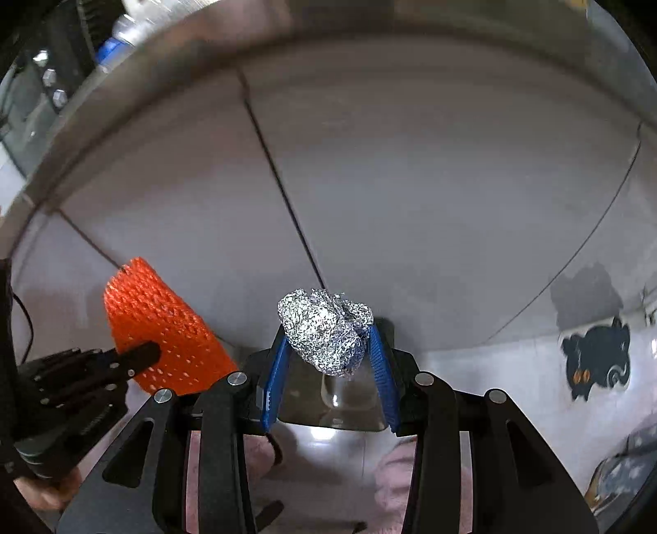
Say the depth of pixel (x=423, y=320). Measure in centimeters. 44 cm
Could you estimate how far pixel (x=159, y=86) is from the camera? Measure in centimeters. 10 cm
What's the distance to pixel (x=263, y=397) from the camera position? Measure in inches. 3 in
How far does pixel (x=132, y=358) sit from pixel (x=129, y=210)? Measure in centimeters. 20 cm
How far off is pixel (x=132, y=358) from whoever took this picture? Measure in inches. 5 in
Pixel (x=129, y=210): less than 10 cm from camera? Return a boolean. False
